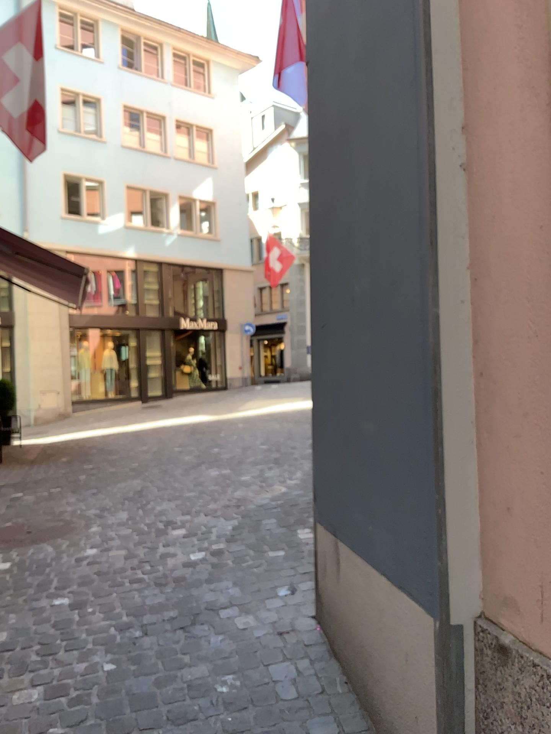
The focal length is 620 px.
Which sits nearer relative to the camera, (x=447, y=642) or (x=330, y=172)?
(x=447, y=642)

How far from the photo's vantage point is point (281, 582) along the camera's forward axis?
2.99m

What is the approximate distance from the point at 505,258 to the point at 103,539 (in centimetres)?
326

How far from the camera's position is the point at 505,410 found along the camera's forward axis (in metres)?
1.42

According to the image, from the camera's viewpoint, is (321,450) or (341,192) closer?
(341,192)

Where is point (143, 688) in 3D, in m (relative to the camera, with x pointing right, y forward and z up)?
(-0.47, 2.21, -1.15)

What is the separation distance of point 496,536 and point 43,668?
6.10 feet

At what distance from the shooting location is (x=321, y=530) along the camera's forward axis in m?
2.51

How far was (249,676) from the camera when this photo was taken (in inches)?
88.7

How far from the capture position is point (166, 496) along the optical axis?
4.89 m

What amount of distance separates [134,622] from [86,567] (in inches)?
32.9

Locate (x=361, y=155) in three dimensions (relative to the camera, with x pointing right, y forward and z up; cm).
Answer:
(27, 196, 66)

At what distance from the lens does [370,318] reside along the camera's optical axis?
1.92m

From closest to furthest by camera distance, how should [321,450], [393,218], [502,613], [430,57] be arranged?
[502,613], [430,57], [393,218], [321,450]

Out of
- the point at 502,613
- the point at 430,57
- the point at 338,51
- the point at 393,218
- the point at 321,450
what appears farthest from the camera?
the point at 321,450

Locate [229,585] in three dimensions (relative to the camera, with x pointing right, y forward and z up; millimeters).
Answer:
(-228, 3010, -1069)

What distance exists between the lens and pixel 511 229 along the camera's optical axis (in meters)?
1.38

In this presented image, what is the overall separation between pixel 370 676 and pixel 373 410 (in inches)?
33.9

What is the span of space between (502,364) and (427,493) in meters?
0.39

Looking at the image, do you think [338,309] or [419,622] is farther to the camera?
[338,309]

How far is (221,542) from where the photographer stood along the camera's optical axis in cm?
367

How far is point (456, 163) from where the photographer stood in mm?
1559

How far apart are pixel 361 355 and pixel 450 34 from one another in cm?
93
